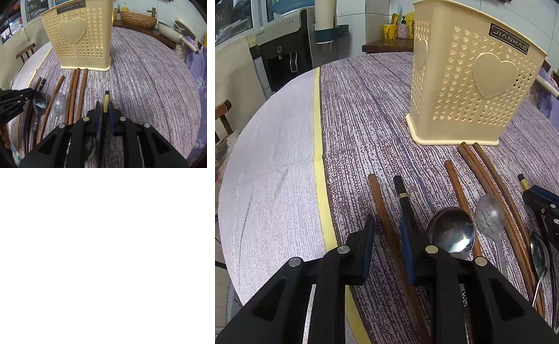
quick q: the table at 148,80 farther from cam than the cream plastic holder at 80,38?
yes

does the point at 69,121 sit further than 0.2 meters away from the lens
no

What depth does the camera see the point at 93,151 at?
~0.083 meters

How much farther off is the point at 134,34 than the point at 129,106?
~0.232 meters

